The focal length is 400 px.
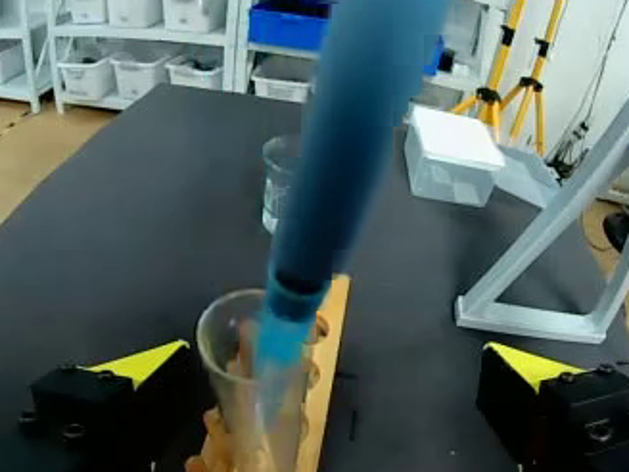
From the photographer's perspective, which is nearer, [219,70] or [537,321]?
[537,321]

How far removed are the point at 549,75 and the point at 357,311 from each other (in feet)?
7.60

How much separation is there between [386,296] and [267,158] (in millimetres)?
161

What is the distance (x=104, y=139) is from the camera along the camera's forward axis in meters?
0.49

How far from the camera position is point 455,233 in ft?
1.42

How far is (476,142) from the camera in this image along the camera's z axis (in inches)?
18.37

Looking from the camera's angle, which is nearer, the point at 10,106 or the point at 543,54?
the point at 543,54

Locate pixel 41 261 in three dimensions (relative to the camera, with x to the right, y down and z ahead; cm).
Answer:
(-26.1, 2.9, 32.3)

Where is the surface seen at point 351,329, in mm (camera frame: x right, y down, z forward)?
(30, 76, 322)

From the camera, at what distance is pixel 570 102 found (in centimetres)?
202.1

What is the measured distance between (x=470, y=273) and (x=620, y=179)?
269.4cm

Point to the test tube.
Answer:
(257, 413)

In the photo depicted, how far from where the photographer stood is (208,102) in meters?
0.61

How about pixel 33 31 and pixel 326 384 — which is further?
pixel 33 31

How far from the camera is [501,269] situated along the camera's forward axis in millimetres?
299

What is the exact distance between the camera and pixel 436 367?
30.0 cm

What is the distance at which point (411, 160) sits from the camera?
0.51 m

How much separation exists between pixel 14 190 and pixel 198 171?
1.65 m
